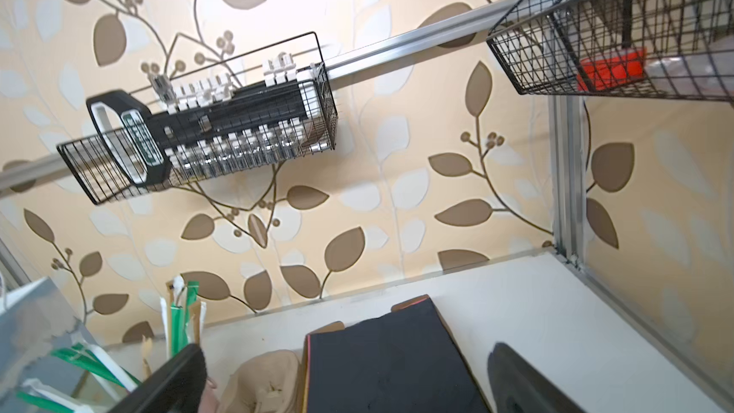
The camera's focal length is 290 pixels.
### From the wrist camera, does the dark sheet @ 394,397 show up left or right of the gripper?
Right.

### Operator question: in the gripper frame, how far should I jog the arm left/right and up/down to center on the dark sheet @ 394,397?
6.2cm to the right, then 25.4cm down.

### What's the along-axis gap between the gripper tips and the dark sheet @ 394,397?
14.1cm.

